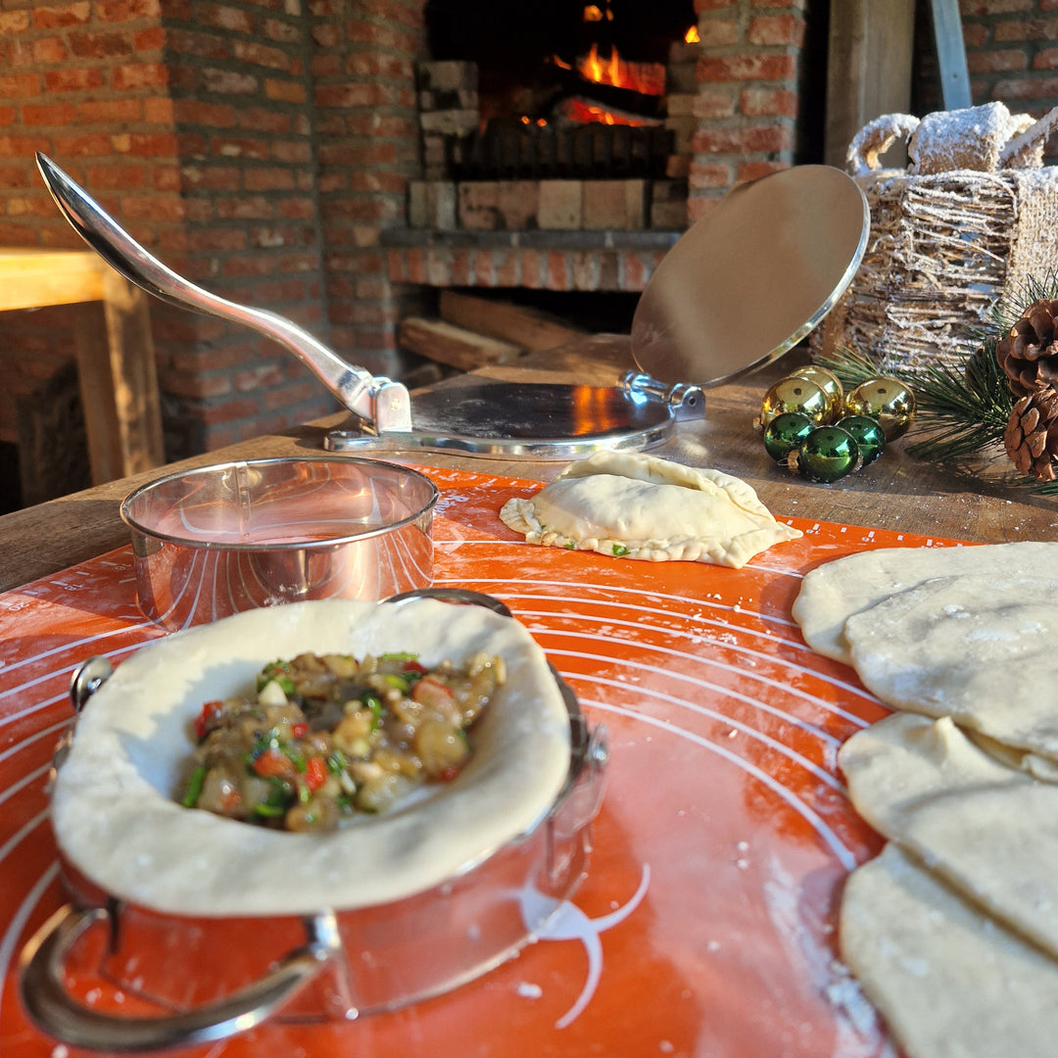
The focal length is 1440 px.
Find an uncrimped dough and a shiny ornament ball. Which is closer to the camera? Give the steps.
Uncrimped dough: pixel (302, 865), depth ≈ 39.5 cm
Shiny ornament ball: pixel (793, 400), depth ≈ 70.0 cm
Compare the depths: 39.5 < 70.0
Closer to the camera: uncrimped dough
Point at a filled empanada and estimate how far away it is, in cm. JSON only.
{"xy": [648, 512], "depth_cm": 59.6}
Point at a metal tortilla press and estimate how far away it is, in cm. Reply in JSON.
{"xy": [672, 324], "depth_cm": 79.4}
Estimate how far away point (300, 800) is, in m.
0.418
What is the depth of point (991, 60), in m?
1.084
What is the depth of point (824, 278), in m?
0.710
